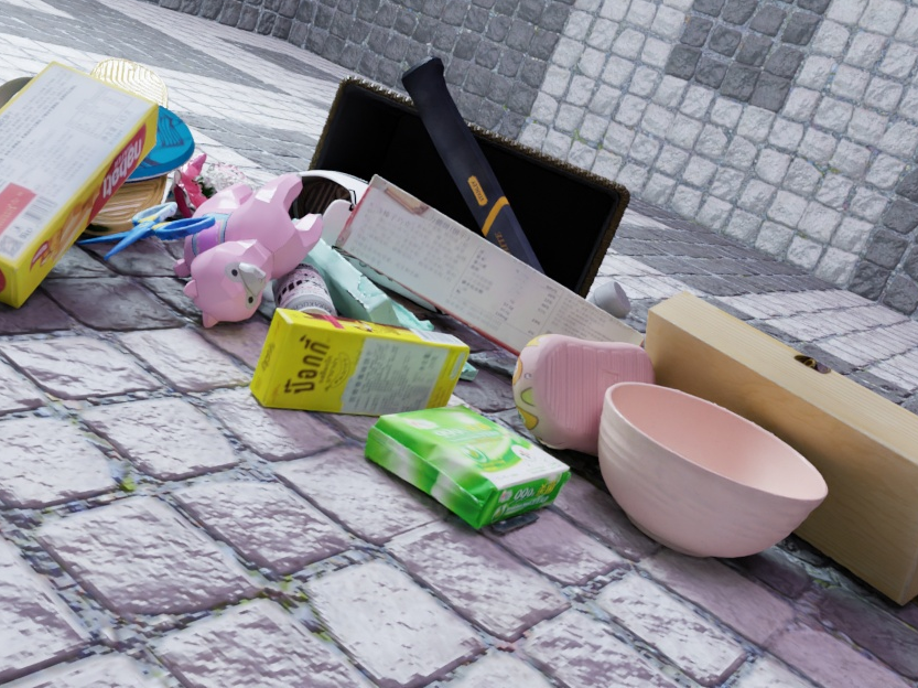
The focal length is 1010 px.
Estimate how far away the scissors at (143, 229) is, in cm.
79.0
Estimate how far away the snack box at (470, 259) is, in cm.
88.8
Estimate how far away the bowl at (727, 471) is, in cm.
68.4
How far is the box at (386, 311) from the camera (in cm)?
87.2
